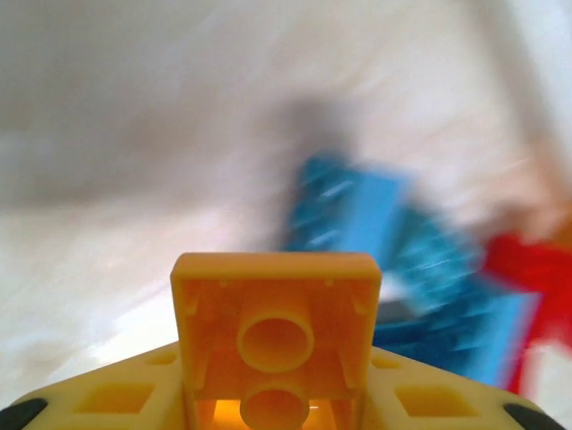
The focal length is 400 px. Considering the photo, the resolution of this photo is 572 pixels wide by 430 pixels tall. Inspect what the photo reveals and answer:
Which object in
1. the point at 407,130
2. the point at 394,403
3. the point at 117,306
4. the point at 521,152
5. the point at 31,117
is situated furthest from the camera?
the point at 521,152

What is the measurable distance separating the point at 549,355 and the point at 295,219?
202mm

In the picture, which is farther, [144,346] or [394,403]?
[144,346]

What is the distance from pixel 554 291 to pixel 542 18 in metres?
0.126

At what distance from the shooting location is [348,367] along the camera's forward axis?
7.1cm

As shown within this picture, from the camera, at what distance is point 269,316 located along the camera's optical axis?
0.206ft

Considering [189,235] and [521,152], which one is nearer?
[189,235]

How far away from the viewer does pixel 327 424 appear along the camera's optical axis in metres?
0.079

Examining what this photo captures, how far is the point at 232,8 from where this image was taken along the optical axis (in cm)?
12.5

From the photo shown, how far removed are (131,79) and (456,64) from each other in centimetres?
12.6

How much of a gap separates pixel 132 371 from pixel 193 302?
0.023 meters

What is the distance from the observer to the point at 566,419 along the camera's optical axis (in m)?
0.273

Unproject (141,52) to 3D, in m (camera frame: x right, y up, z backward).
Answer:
(-0.044, 0.049, -0.118)

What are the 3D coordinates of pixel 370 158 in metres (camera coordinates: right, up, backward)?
(0.033, 0.022, -0.159)

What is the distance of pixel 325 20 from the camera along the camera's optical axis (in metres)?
0.138

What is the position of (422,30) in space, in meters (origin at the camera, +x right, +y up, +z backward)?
(0.052, 0.070, -0.153)

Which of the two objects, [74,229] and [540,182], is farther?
[540,182]

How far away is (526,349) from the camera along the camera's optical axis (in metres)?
0.195

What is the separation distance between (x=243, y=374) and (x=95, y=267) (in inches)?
3.25

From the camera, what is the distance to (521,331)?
0.622 ft

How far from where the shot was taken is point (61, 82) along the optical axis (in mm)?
112

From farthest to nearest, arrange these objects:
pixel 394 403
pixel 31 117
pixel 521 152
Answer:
1. pixel 521 152
2. pixel 31 117
3. pixel 394 403

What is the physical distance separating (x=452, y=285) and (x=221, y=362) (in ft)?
0.438
